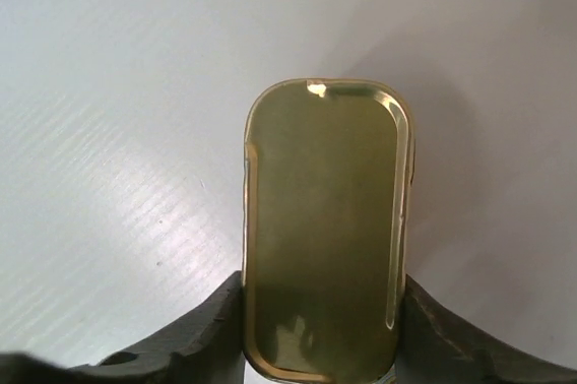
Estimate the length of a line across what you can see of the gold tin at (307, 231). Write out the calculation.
True span ≈ 4.7 cm
Edges: (244, 229), (404, 235)
Apparent span = √((404 − 244)² + (235 − 229)²) = 160 px
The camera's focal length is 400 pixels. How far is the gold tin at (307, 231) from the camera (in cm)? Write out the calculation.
Distance = focal length × true span ÷ apparent span = 400 × 4.7 ÷ 160 = 11.8 cm
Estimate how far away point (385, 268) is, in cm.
11.8
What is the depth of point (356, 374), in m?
0.121
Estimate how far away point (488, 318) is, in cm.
17.1
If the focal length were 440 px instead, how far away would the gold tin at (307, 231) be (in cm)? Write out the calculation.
Distance = focal length × true span ÷ apparent span = 440 × 4.7 ÷ 160 = 12.9 cm
